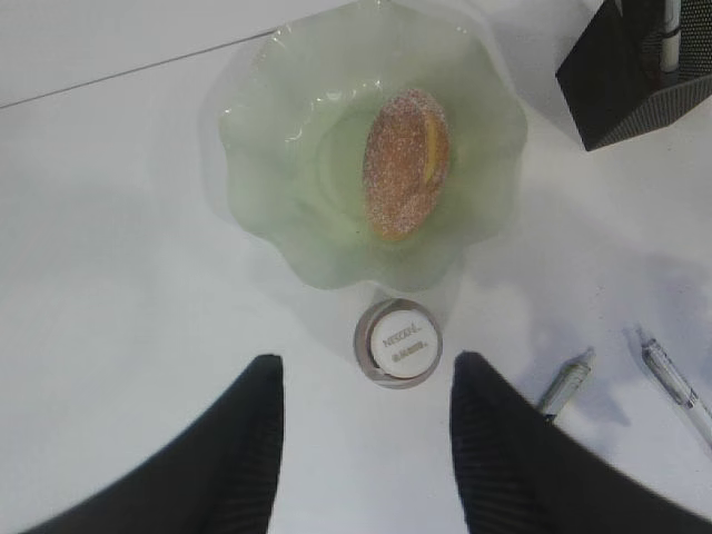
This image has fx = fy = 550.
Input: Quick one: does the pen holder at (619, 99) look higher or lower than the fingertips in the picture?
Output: higher
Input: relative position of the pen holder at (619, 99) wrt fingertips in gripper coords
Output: 173 mm to the right, 33 mm up, 285 mm forward
